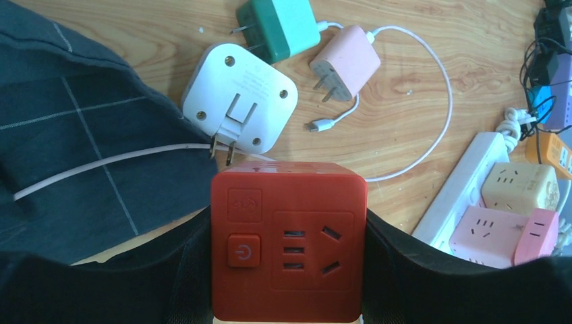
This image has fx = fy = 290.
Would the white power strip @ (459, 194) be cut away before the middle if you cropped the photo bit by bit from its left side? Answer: no
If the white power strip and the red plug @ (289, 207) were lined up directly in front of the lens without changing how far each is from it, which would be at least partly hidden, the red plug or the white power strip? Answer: the white power strip
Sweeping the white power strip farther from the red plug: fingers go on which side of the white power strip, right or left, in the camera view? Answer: left
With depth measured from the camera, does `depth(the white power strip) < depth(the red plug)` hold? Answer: no
